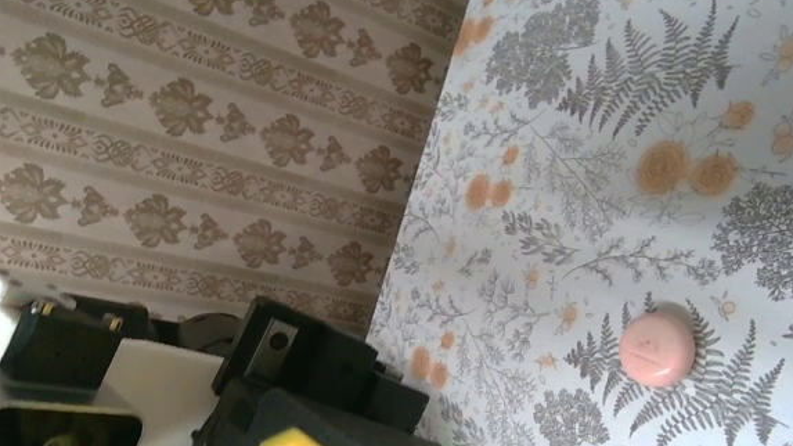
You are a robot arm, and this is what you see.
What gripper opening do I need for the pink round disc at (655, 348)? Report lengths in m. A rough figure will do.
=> Approximately 0.05 metres
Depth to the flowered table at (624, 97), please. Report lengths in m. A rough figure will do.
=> Approximately 0.43 metres
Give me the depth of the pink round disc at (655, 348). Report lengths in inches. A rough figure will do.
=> Approximately 14 inches
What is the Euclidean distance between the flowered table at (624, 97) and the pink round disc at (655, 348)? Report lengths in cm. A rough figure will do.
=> Approximately 21 centimetres
